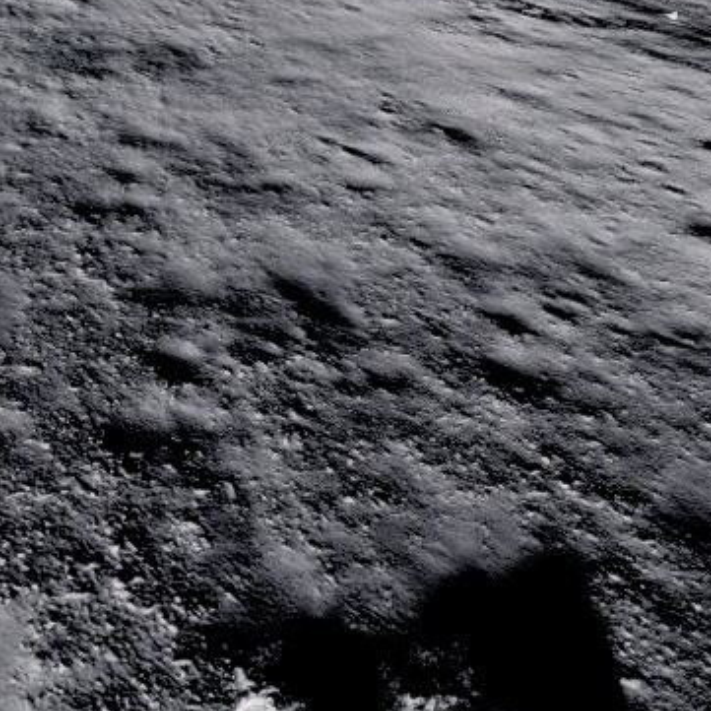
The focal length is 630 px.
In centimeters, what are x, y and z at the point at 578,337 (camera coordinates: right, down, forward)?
(260, -24, 817)

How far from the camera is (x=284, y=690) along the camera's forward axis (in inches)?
174

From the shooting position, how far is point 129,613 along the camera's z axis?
15.1ft

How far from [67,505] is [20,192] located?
210 inches

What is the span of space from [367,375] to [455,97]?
8.11 m

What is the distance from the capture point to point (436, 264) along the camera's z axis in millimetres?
8754

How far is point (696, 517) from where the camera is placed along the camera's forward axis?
6452mm

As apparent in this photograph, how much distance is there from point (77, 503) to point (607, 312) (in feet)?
22.3

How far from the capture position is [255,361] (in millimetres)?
6787

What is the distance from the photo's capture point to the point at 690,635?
5.54 metres

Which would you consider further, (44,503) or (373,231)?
(373,231)

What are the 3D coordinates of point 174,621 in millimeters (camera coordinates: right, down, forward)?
(-1366, 1969, 4638)

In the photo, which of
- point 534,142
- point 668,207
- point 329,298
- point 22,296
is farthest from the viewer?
point 534,142

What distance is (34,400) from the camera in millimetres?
5793

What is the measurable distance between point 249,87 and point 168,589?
10.0 meters

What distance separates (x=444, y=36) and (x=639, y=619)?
13.6m

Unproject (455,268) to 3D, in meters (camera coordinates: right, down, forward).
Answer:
(1.28, -1.19, 8.77)

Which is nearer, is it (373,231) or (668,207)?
(373,231)

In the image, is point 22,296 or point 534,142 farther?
point 534,142

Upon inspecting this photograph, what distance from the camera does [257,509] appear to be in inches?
216

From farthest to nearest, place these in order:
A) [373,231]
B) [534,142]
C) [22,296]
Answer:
[534,142], [373,231], [22,296]

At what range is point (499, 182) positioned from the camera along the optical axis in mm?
10651

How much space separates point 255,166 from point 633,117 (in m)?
7.85
